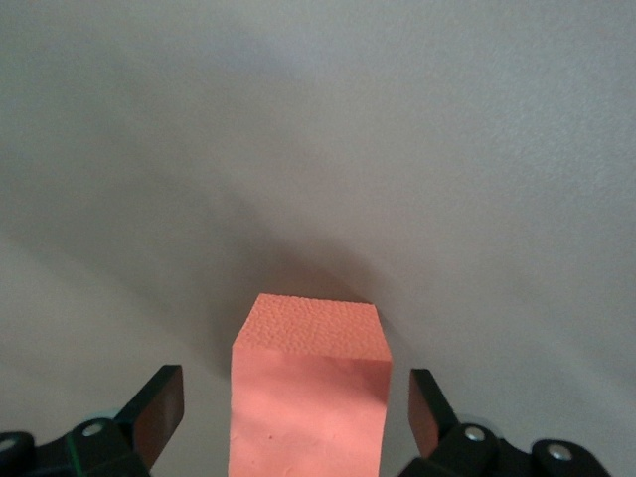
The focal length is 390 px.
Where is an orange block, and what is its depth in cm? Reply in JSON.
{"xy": [312, 358], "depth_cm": 13.6}
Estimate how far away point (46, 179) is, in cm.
19.8
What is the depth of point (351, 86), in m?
0.162
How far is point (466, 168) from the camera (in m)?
0.166
